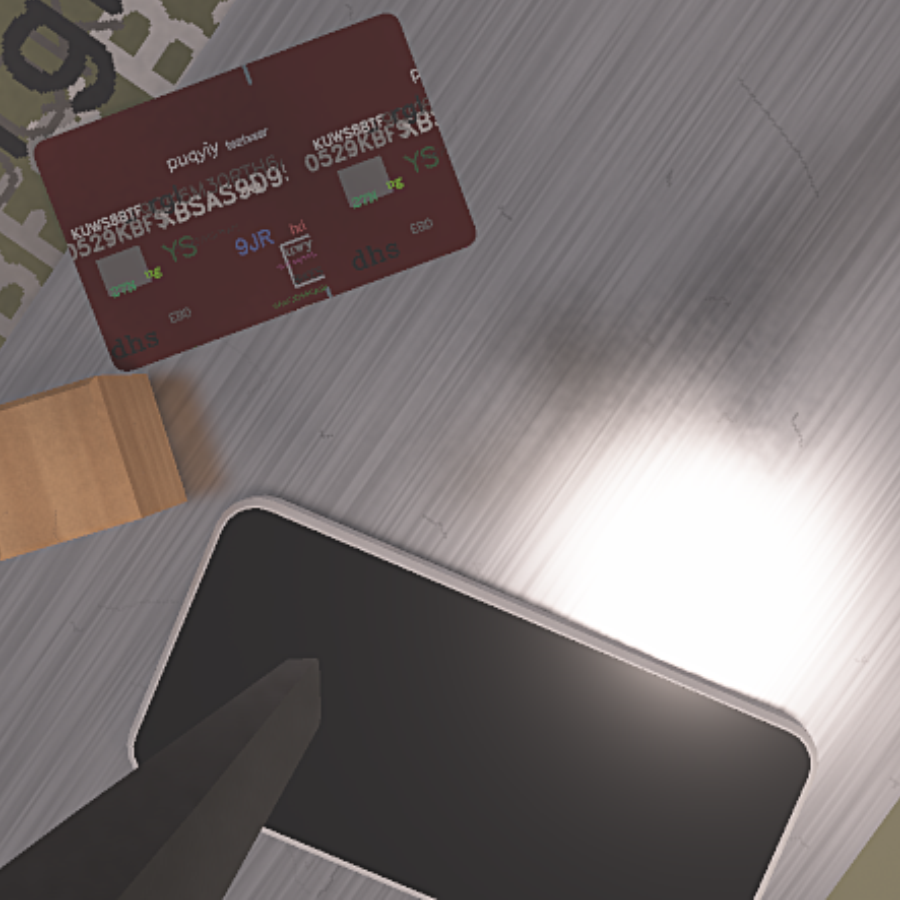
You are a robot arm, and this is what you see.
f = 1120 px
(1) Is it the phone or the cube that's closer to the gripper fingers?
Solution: the phone
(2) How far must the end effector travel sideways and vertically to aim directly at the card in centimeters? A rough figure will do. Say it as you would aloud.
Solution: eight centimetres left / eight centimetres up
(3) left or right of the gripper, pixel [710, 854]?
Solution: right
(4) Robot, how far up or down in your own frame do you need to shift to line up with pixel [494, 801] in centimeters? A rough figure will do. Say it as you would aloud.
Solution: six centimetres down
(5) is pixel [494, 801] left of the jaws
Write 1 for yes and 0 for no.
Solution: 1
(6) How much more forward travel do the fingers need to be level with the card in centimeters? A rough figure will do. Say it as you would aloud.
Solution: ten centimetres
